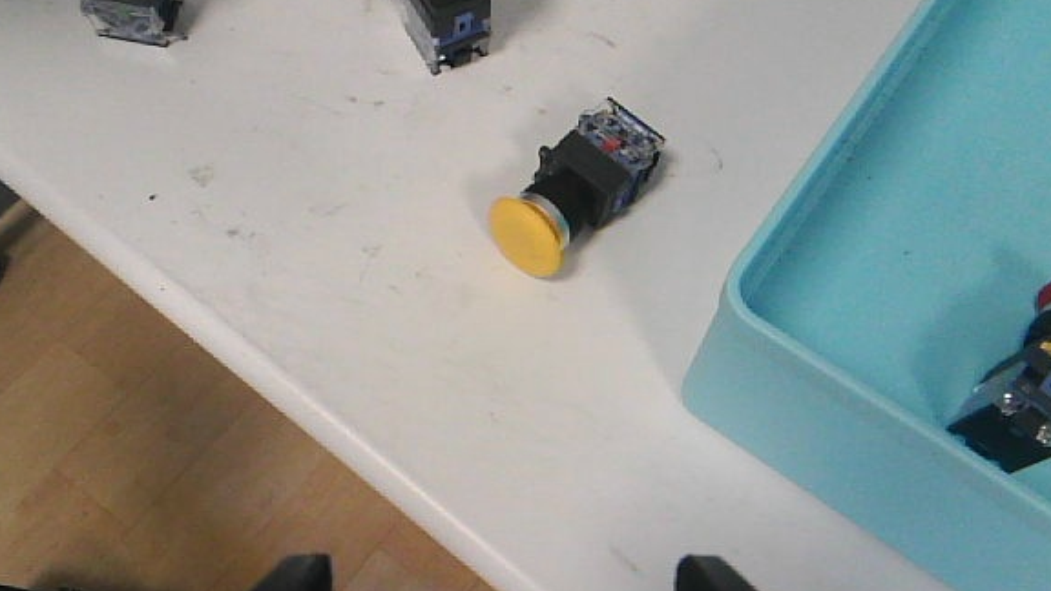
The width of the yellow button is 4 centimeters.
